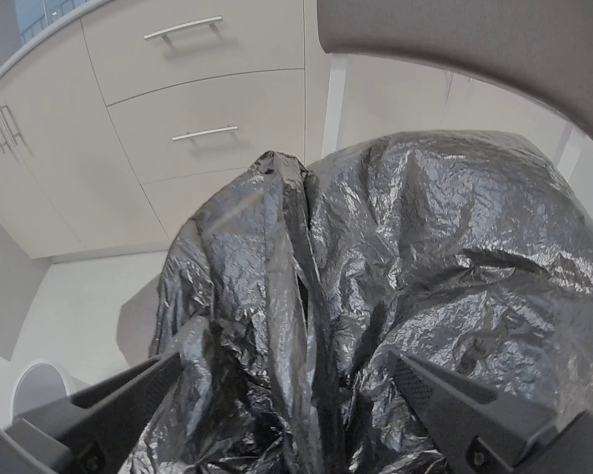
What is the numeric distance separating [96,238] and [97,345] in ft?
1.224

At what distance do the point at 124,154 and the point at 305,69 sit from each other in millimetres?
471

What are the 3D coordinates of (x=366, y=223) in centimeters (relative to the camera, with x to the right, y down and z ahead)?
(6.0, -1.1, 18.5)

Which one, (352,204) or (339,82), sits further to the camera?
(339,82)

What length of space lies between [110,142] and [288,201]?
540 millimetres

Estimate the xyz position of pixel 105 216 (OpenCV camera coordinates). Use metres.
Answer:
(-0.605, -0.072, 0.544)

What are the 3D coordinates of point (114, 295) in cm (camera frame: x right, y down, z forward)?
(-65.8, 21.0, 62.1)

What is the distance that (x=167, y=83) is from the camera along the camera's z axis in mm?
354

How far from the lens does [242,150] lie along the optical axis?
0.501 m

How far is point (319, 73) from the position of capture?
39.9 centimetres

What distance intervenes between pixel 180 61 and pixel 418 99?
542 millimetres

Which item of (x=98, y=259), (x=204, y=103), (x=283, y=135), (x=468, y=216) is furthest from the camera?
(x=98, y=259)

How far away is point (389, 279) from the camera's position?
162 mm

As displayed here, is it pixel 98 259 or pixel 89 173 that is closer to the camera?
pixel 89 173

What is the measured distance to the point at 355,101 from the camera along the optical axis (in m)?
0.451

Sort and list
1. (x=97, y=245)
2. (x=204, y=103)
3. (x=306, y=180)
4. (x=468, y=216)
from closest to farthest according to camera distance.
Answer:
(x=468, y=216) < (x=306, y=180) < (x=204, y=103) < (x=97, y=245)

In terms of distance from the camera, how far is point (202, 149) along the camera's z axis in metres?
0.479

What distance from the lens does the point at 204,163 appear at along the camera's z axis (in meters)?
0.507

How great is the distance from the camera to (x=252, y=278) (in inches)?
6.68

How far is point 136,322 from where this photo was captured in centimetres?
14.6

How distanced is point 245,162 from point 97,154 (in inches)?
15.75

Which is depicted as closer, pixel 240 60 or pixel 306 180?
pixel 306 180

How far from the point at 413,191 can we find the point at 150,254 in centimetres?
90.6
